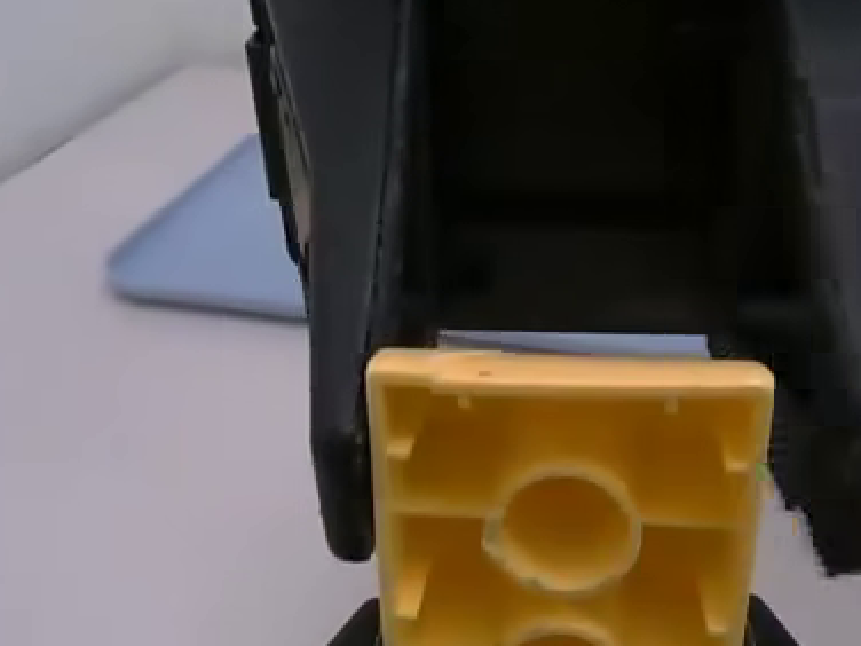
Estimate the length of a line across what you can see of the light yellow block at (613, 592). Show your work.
Actual size ≈ 3.2 cm
Opposite edges: (381, 585), (745, 596)
Size in the image = √((745 − 381)² + (596 − 585)²) = 364 px
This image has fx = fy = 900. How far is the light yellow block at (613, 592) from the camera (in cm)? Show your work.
Depth = focal length × actual size / size in the image = 900 × 3.2 / 364 = 7.9 cm
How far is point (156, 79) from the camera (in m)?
0.837
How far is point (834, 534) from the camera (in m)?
0.083
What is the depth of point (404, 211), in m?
0.089
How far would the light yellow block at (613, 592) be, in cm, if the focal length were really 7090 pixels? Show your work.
Depth = focal length × actual size / size in the image = 7090 × 3.2 / 364 = 62.3 cm
